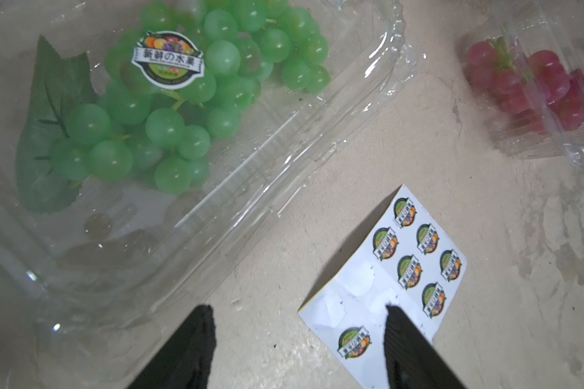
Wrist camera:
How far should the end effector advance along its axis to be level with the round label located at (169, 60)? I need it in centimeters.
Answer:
5.3
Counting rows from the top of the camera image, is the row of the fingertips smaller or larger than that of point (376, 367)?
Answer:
smaller
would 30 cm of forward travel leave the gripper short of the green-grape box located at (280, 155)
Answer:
no
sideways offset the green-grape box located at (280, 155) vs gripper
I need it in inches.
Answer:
0.6 left
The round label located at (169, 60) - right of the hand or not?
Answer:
no
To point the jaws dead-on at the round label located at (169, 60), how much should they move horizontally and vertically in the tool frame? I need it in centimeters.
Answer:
5.0 left and 6.7 up
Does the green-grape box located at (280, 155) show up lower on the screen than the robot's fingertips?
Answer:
no
